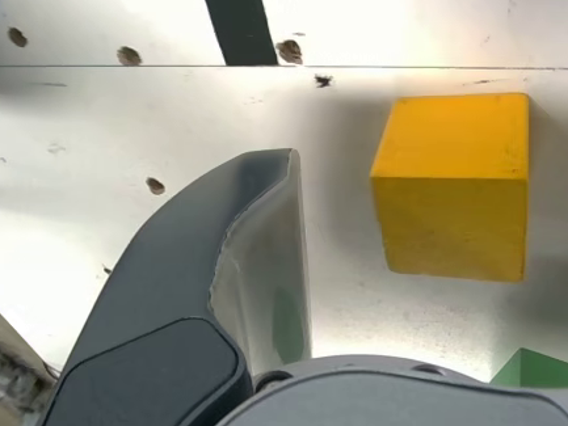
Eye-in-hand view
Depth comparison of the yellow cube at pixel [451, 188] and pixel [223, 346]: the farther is the yellow cube at pixel [451, 188].
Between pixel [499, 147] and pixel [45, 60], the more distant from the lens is pixel [45, 60].
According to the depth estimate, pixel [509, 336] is two hundred twenty-eight millimetres from the camera.
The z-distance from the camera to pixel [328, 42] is one hundred fifty-nine millimetres.
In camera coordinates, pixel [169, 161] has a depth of two hundred twenty-four millimetres.
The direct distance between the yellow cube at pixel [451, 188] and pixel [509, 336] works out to one hundred twenty-seven millimetres.
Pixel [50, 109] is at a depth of two hundred twenty-seven millimetres.
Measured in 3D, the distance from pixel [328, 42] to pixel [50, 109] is one hundred thirty-six millimetres.
